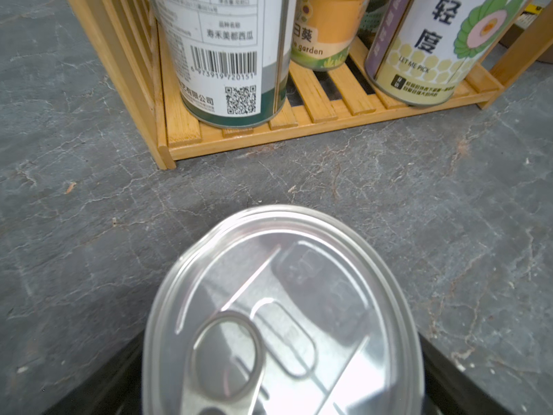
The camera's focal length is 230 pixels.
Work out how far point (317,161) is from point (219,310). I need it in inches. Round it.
5 in
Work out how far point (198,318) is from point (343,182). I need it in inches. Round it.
5 in
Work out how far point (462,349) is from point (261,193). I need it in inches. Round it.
5 in
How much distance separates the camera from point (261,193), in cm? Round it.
16 cm
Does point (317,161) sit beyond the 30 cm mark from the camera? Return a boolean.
False
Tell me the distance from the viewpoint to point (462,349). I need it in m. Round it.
0.13 m
